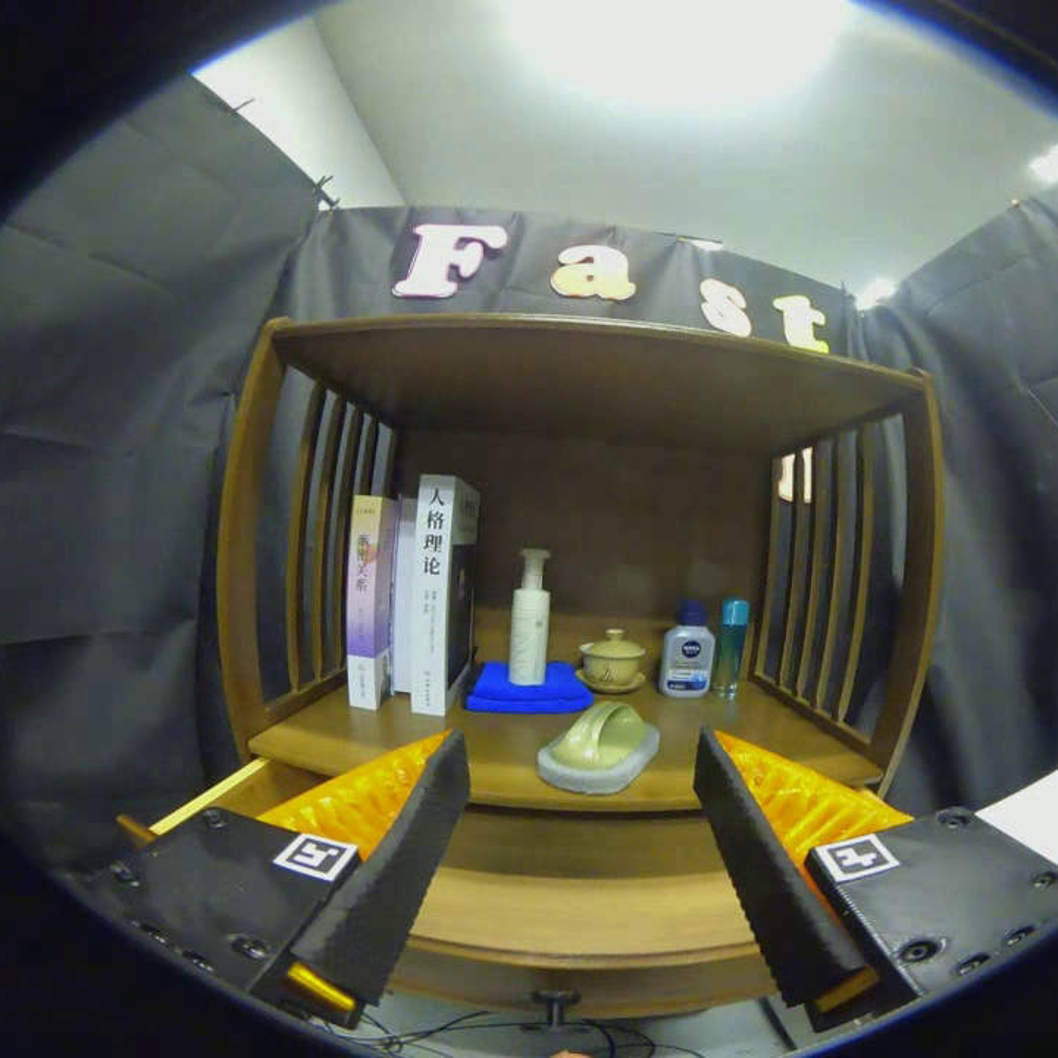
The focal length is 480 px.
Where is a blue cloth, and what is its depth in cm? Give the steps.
Position in the image: (559, 695)
Opposite edges: (473, 687), (587, 687)
Size in the image = 587 - 473 = 114 px
True size ≈ 12.0 cm
Depth = focal length * true size / size in the image = 480 * 12.0 / 114 = 50.5 cm
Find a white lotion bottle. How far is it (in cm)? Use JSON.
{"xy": [532, 600], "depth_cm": 52.7}
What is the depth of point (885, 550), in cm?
96.8
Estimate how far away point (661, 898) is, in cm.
27.9
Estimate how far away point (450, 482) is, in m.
0.43
